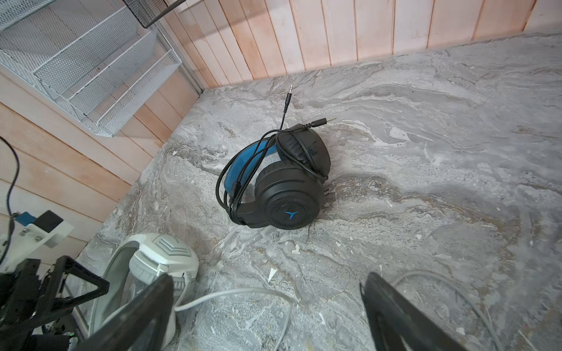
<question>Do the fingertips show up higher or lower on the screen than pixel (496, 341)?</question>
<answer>The fingertips are higher in the image.</answer>
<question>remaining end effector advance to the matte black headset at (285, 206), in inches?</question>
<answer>The axial distance from the jaws to the matte black headset at (285, 206) is 5.9 inches.</answer>
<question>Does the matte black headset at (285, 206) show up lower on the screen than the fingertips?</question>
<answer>No.</answer>
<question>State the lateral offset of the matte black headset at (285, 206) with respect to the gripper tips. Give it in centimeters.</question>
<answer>The lateral move that lines the hand up with the matte black headset at (285, 206) is 2.7 centimeters to the right.</answer>
